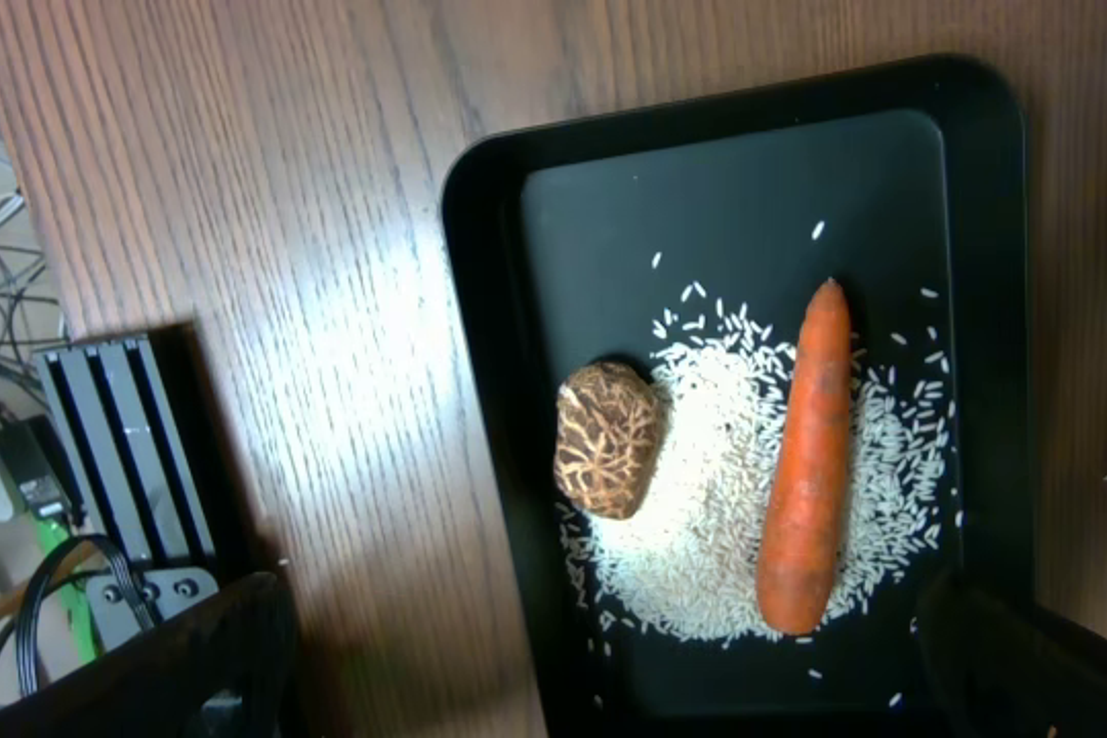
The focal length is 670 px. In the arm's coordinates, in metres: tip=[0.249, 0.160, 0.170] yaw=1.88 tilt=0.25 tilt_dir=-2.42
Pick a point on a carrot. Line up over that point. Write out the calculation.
Carrot: at (800, 529)
Going straight down, the gripper lands at: (651, 358)
Gap right in the image ≈ 0.058 m
Gap up in the image ≈ -0.058 m
Image right, in the arm's axes = (cos(yaw), sin(yaw)) = (cos(1.88), sin(1.88)) = (-0.304, 0.953)
Image up, in the arm's axes = (-sin(yaw), cos(yaw)) = (-0.953, -0.304)
Move = gap right × image right + gap up × image up = 0.058 × (-0.304, 0.953) + (-0.058) × (-0.953, -0.304) = (0.038, 0.073) m
Goal = tip + move = (0.249, 0.160) + (0.038, 0.073) = (0.287, 0.233) m
Length of the move = √(0.038² + 0.073²) = 0.082 m
Lined up to begin with (within 0.02 m)? 0.082 ≥ 0.02, so no
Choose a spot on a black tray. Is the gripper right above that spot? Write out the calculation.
Black tray: at (878, 150)
Going straight down, the gripper lands at: (651, 358)
Gap right in the image ≈ 0.080 m
Gap up in the image ≈ 0.078 m
Image right, in the arm's axes = (cos(yaw), sin(yaw)) = (cos(1.88), sin(1.88)) = (-0.304, 0.953)
Image up, in the arm's axes = (-sin(yaw), cos(yaw)) = (-0.953, -0.304)
Move = gap right × image right + gap up × image up = 0.080 × (-0.304, 0.953) + 0.078 × (-0.953, -0.304) = (-0.099, 0.053) m
Goal = tip + move = (0.249, 0.160) + (-0.099, 0.053) = (0.150, 0.213) m
Length of the move = √((-0.099)² + 0.053²) = 0.112 m
Lined up (within 0.02 m)? 0.112 ≥ 0.02, so no
